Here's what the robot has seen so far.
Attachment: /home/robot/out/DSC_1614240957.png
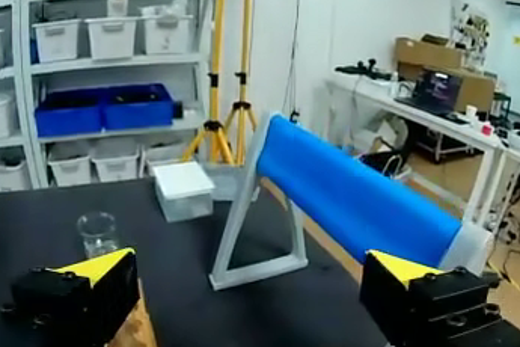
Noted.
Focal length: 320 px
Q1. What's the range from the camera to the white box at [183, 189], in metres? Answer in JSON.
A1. {"answer_m": 0.609}

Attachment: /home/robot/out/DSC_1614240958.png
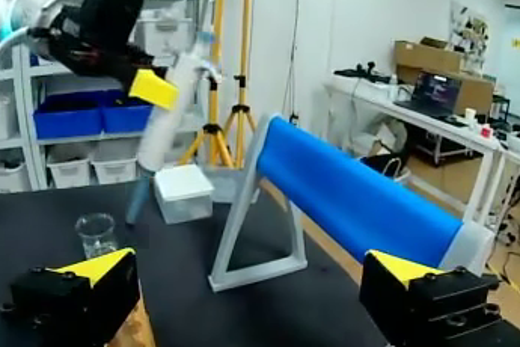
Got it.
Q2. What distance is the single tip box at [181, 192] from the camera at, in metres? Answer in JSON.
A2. {"answer_m": 0.605}

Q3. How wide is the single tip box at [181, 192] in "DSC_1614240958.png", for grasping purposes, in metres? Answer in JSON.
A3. {"answer_m": 0.117}

